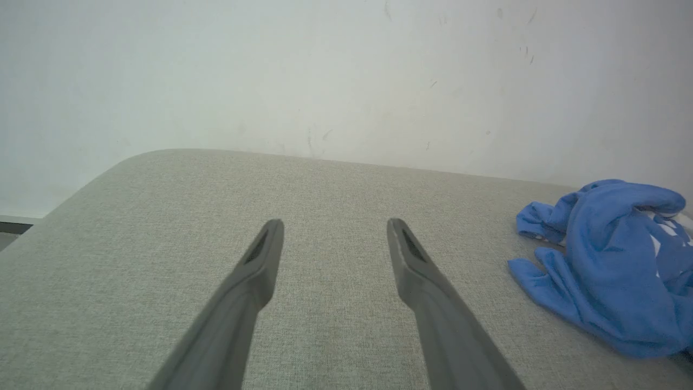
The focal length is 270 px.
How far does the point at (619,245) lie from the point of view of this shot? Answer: 19.2 cm.
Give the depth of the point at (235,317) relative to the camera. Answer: 6.6 cm.
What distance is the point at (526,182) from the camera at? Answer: 46.7 cm.
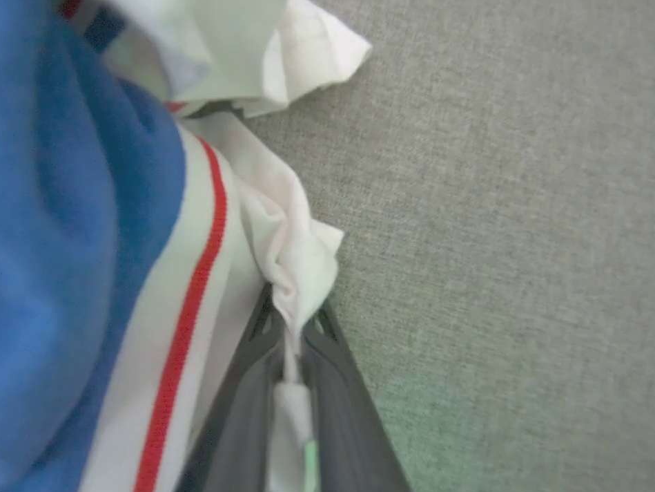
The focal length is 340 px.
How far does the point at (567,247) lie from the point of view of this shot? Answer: 11.5 cm.
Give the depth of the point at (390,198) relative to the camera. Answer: 10.5 cm.
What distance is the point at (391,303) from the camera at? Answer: 10.1 cm.
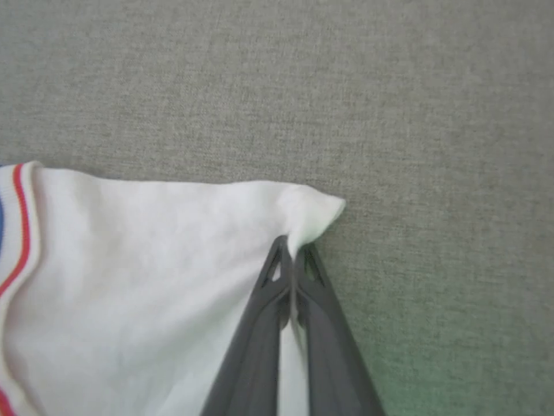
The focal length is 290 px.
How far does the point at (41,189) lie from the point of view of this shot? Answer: 11.6 cm.
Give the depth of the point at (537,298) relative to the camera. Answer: 9.2 cm.
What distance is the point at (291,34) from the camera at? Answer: 13.1 cm.
